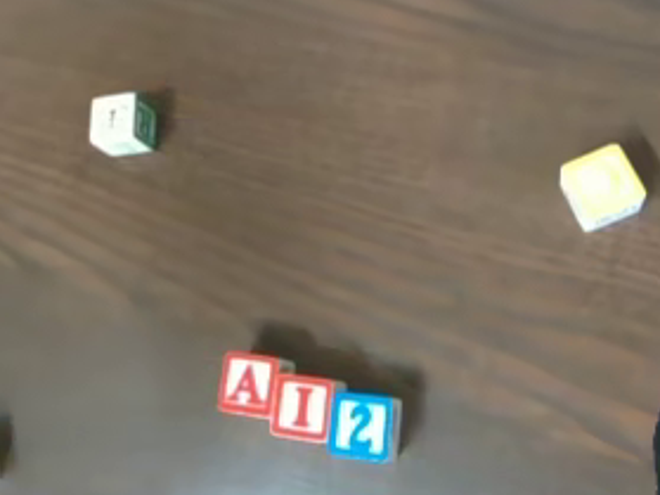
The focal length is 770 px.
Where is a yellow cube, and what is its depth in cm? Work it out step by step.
Location: (602, 188)
Edge pixels: (587, 155), (618, 219)
Size in pixels = √((618 - 587)² + (219 - 155)²) = 71 px
True size ≈ 3.4 cm
Depth = focal length × true size / size in pixels = 770 × 3.4 / 71 = 36.9 cm
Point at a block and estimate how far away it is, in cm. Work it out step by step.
Location: (365, 413)
Edge pixels: (361, 461), (370, 393)
Size in pixels = √((370 - 361)² + (461 - 393)²) = 69 px
True size ≈ 3.2 cm
Depth = focal length × true size / size in pixels = 770 × 3.2 / 69 = 35.7 cm
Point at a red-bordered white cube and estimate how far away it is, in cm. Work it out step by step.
Location: (303, 391)
Edge pixels: (300, 438), (310, 377)
Size in pixels = √((310 - 300)² + (438 - 377)²) = 62 px
True size ≈ 3.0 cm
Depth = focal length × true size / size in pixels = 770 × 3.0 / 62 = 37.3 cm
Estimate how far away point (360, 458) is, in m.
0.369
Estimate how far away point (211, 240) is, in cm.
46.2
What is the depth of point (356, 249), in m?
0.432
